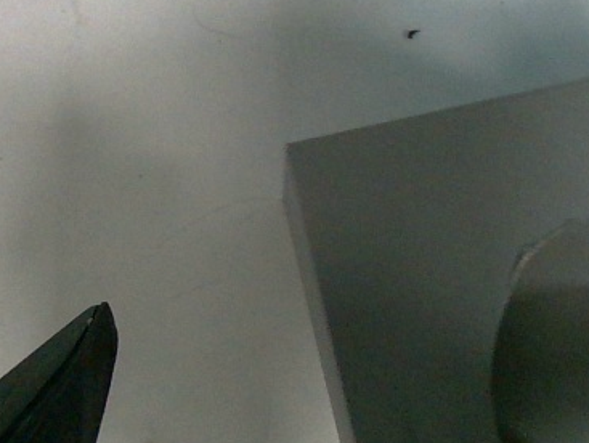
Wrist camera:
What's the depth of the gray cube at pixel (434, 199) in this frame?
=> 9.4cm
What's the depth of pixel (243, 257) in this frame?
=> 16.6cm
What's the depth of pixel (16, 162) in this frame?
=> 16.5cm
